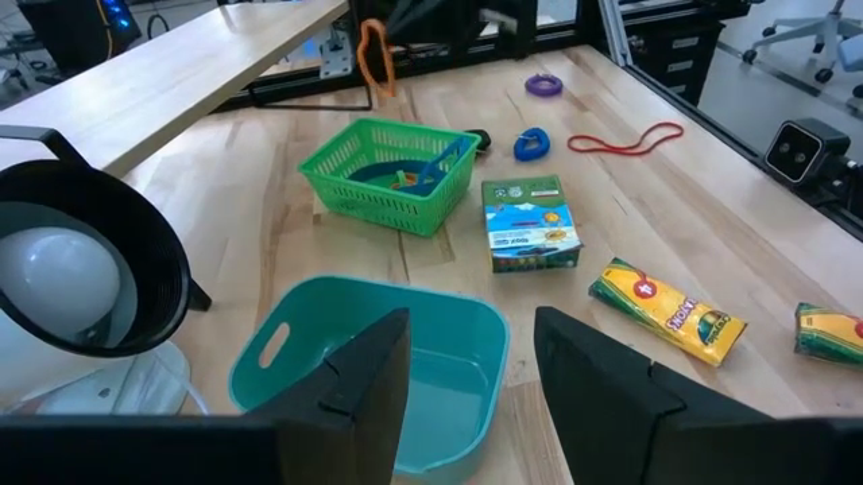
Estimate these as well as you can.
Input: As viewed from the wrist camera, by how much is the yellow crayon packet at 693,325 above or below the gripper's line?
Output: 9.1cm down
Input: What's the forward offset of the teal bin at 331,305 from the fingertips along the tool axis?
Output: approximately 18.0cm
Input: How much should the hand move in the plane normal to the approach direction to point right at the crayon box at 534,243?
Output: 6.9cm right and 6.2cm down
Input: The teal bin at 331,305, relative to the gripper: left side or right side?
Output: left
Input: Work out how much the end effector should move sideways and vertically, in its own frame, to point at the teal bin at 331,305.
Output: 8.5cm left and 8.9cm down
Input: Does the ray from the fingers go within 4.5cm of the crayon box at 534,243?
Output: no
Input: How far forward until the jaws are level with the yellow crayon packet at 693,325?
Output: approximately 15.6cm
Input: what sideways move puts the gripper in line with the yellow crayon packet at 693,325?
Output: 16.0cm right
